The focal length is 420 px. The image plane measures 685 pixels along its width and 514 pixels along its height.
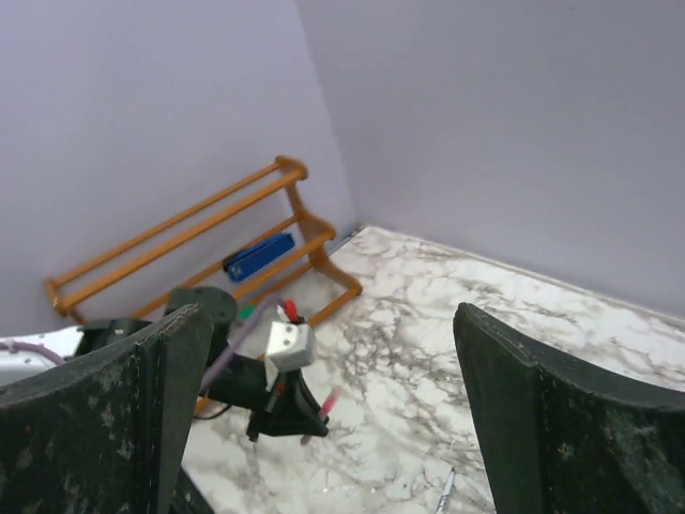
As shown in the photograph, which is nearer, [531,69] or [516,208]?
[531,69]

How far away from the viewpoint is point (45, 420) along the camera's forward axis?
0.07m

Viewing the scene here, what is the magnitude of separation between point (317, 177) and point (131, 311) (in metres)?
0.53

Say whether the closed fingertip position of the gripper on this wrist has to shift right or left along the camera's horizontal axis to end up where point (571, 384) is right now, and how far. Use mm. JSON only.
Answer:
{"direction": "right", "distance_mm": 47}

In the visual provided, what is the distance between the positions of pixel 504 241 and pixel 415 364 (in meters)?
0.34

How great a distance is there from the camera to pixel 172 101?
779 mm

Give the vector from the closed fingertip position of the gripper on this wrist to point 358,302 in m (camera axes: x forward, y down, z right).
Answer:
(0.781, 0.074, 0.033)

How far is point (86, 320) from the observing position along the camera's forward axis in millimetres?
761

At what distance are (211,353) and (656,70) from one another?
66.2 centimetres

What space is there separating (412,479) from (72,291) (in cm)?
64.4

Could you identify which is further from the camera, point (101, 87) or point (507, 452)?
point (101, 87)

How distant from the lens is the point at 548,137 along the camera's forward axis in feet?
2.30

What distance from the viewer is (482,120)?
76.8 centimetres

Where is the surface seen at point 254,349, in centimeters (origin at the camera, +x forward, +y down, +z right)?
(88.6, 18.9, -19.3)

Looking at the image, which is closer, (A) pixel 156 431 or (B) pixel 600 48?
(A) pixel 156 431

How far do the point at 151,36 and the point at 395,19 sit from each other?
437 millimetres

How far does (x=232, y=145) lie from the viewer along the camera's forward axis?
2.911 feet

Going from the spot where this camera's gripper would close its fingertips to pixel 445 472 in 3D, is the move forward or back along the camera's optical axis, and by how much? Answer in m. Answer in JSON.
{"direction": "forward", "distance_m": 0.450}

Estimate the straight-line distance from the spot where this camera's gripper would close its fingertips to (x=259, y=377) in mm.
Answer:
347

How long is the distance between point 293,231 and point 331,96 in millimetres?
336

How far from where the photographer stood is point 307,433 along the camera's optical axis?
0.52 meters

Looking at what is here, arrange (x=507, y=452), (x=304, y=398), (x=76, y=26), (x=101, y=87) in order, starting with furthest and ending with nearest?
(x=101, y=87)
(x=76, y=26)
(x=304, y=398)
(x=507, y=452)

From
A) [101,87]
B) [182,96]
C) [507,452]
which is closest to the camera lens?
[507,452]

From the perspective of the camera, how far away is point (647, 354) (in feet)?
2.20

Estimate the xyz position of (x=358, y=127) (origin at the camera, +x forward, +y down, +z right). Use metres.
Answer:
(1.005, -0.316, 0.029)

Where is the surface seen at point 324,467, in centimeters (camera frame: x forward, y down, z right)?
(64.7, 32.1, -3.2)

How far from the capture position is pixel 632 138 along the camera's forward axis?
616mm
